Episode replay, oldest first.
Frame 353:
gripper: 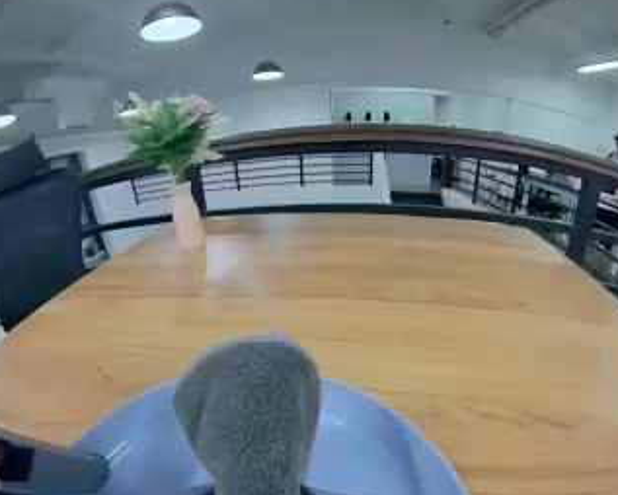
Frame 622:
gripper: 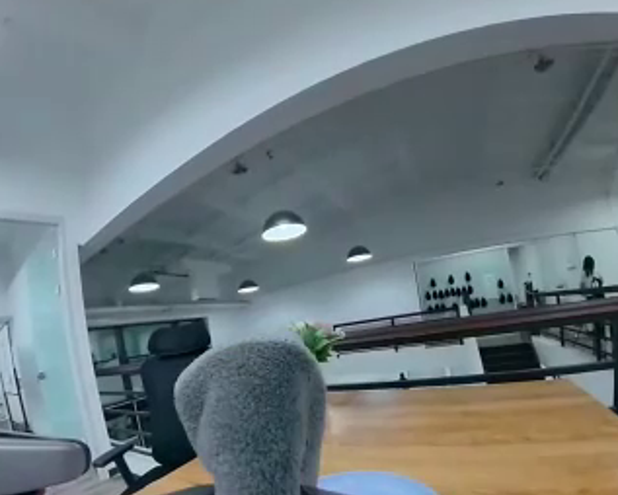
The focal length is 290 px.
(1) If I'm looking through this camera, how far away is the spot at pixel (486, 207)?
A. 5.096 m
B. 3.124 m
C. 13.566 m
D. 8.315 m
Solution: A. 5.096 m
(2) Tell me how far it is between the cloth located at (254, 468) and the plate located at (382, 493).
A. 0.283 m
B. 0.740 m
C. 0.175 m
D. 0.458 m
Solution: D. 0.458 m
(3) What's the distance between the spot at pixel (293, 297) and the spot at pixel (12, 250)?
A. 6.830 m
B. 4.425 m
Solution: B. 4.425 m
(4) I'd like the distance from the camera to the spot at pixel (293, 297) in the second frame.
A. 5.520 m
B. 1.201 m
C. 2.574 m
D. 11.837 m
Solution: A. 5.520 m
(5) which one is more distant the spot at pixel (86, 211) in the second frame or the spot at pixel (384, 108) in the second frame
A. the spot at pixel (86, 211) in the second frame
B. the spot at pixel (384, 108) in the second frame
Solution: B. the spot at pixel (384, 108) in the second frame
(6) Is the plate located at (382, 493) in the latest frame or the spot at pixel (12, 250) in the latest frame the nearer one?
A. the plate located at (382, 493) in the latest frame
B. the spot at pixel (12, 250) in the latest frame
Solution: A. the plate located at (382, 493) in the latest frame
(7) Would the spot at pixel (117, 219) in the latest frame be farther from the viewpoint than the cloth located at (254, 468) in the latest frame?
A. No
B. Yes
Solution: B. Yes
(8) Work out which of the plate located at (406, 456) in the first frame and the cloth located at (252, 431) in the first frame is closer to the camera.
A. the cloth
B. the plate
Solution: A. the cloth
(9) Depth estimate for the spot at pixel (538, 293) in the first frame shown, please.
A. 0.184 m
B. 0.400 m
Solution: B. 0.400 m
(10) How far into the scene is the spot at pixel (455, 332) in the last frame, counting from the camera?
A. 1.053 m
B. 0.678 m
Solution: A. 1.053 m
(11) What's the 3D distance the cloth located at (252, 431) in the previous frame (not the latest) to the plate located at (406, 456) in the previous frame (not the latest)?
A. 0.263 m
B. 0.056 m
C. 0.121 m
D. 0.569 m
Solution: C. 0.121 m
